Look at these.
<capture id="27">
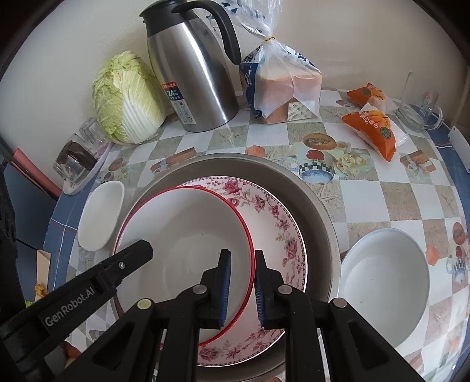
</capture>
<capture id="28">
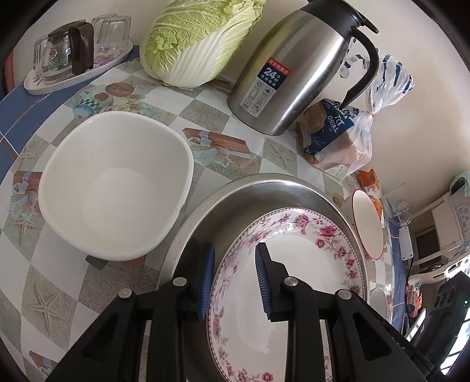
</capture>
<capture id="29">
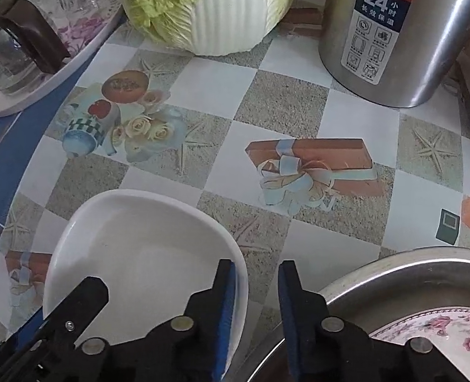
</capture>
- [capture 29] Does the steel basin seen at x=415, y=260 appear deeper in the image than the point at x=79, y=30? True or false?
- false
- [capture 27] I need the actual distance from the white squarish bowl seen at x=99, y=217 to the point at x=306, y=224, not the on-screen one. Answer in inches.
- 12.2 inches
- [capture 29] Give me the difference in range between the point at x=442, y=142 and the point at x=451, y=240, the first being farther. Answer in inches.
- 1.1 inches
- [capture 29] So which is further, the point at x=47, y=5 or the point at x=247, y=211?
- the point at x=47, y=5
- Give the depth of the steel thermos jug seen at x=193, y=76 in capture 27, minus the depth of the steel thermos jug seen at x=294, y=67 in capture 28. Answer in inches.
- 1.6 inches
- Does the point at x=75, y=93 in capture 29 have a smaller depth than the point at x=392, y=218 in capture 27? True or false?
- false
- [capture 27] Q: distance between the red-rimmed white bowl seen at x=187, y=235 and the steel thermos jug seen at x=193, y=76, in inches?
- 9.5 inches
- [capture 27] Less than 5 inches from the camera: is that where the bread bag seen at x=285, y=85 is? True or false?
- false
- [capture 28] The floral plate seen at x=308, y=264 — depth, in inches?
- 6.5 inches
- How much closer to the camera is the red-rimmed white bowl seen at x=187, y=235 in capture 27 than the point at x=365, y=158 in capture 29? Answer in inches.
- 2.0 inches
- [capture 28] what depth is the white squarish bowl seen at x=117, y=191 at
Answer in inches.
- 5.8 inches
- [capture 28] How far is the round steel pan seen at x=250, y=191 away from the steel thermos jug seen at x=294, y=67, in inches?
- 7.3 inches
